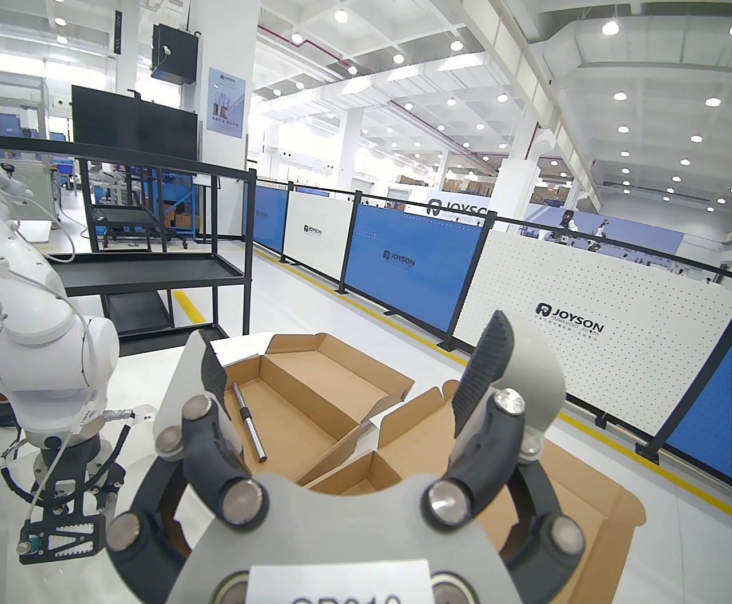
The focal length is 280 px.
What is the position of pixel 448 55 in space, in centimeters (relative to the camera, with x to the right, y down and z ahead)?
(119.0, -328.0, 344.1)

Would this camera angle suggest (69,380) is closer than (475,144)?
Yes

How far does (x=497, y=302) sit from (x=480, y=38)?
8.453 feet

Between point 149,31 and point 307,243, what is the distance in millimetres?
3708

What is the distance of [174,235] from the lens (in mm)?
3397

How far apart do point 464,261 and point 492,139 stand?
16.001ft

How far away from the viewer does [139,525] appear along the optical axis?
0.06m

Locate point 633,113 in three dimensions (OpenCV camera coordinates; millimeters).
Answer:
(3791, -2603, 3343)

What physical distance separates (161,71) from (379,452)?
3633 millimetres

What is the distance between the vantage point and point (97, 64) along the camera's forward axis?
3.51 m

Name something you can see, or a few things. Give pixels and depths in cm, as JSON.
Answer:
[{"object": "rod", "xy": [249, 422], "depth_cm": 52.9}, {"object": "black cart", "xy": [143, 275], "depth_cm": 79.5}]

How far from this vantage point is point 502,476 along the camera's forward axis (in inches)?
2.54

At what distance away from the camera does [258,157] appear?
5590 millimetres

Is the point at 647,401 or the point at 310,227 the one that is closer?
the point at 647,401

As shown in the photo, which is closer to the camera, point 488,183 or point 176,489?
point 176,489

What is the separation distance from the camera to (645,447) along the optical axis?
1299 millimetres

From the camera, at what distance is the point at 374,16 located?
2.97m

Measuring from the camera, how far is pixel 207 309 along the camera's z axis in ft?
7.15
